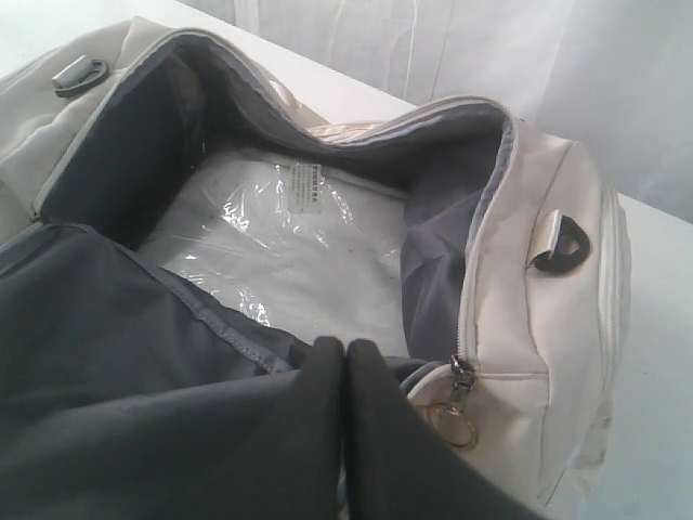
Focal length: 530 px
how far away is the point at (70, 90) from the camera in this shot
Options: 395 mm | 90 mm | 828 mm | 188 mm
395 mm
From the camera, how far is the bag near (564, 325)?
Options: 201 mm | 287 mm | 141 mm | 409 mm
287 mm
In this photo, does the point at (544, 463) lie less than 500 mm from the point the shot was taken from?
Options: No | Yes
Yes
